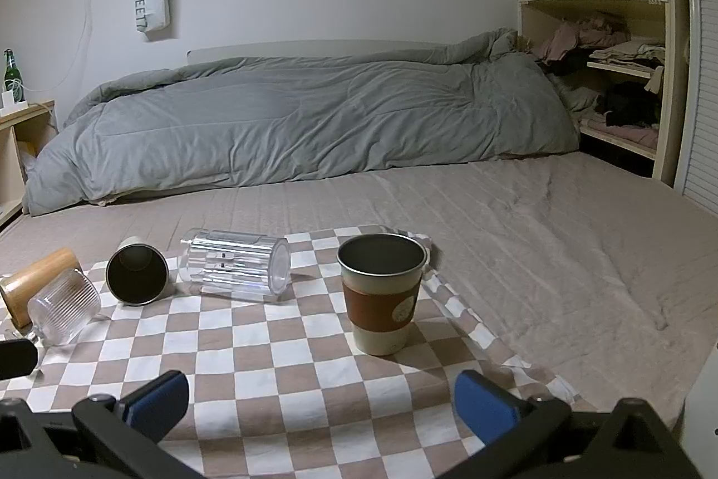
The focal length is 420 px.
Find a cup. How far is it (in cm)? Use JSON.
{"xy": [382, 267], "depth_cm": 37.7}
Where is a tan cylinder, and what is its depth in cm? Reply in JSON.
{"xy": [17, 287], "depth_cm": 44.4}
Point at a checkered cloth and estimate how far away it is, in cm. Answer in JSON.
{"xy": [286, 400], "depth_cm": 36.8}
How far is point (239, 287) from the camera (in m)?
0.507
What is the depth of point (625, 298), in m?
0.561
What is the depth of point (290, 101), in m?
1.223
